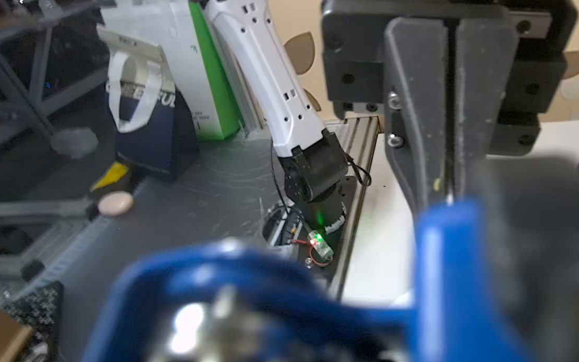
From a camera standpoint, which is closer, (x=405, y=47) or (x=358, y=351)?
(x=358, y=351)

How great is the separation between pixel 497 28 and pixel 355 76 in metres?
0.07

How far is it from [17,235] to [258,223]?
507 mm

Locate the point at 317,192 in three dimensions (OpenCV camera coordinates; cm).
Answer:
(4.4, 1.3, 50.7)

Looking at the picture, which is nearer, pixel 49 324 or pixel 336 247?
pixel 336 247

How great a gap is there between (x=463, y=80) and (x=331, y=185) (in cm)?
40.9

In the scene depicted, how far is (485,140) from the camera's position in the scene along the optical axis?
10.6cm

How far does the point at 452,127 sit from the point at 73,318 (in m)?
0.65

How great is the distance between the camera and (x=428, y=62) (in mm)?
119

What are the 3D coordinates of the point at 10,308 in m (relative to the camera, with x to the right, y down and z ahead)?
(-0.388, 0.168, 0.657)

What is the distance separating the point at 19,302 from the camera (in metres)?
0.66

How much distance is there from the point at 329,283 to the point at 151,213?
41.5cm

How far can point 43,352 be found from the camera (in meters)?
0.57

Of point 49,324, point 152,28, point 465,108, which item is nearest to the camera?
point 465,108

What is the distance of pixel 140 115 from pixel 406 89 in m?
0.72

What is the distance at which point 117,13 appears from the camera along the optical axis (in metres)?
0.81

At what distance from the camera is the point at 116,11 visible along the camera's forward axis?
80.4 cm

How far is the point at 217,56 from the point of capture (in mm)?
821

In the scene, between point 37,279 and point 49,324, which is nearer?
point 49,324

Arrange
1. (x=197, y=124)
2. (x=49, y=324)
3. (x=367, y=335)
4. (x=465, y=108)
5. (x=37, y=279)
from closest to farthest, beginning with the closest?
(x=367, y=335) → (x=465, y=108) → (x=49, y=324) → (x=37, y=279) → (x=197, y=124)

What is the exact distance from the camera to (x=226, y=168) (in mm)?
809

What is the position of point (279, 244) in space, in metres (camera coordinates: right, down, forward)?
(-0.008, 0.090, 0.582)

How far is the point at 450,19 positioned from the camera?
123 millimetres
